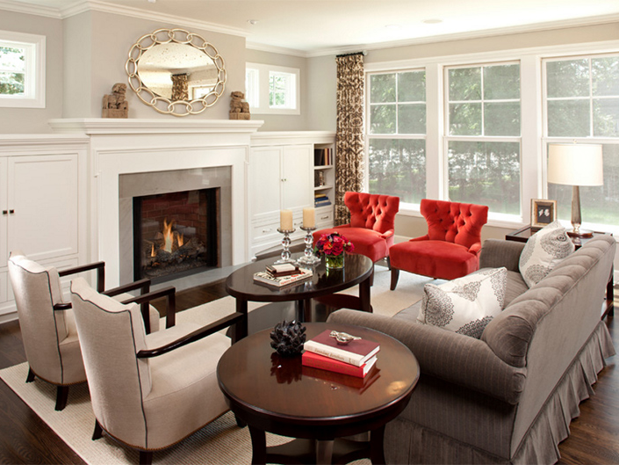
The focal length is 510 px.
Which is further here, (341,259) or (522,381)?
(341,259)

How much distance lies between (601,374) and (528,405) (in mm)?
1512

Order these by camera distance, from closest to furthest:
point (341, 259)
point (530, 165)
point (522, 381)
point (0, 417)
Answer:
1. point (522, 381)
2. point (0, 417)
3. point (341, 259)
4. point (530, 165)

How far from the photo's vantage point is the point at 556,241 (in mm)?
3240

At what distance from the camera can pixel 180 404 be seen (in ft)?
7.39

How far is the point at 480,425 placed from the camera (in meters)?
1.97

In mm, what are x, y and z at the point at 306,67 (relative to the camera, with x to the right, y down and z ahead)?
(-36, -2352, 7236)

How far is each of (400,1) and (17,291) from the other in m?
3.65

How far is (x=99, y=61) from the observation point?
4.43 m

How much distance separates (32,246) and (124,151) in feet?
3.59

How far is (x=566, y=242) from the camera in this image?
3.22m

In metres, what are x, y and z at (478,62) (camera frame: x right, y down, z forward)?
(1.92, -1.92, 5.73)

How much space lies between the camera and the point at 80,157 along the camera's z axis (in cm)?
431

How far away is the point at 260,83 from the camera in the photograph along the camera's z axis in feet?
21.6

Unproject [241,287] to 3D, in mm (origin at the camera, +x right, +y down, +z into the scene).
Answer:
(-430, 347, 3197)

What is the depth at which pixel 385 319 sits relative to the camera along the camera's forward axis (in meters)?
2.31

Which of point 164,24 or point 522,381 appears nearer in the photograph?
point 522,381

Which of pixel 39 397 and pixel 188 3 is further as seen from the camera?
pixel 188 3

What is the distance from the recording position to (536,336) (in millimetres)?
1910

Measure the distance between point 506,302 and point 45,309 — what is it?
2624 mm

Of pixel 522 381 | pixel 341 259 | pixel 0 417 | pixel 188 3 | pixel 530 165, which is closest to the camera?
pixel 522 381

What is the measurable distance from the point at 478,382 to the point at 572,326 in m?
0.90

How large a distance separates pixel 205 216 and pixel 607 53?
440 cm
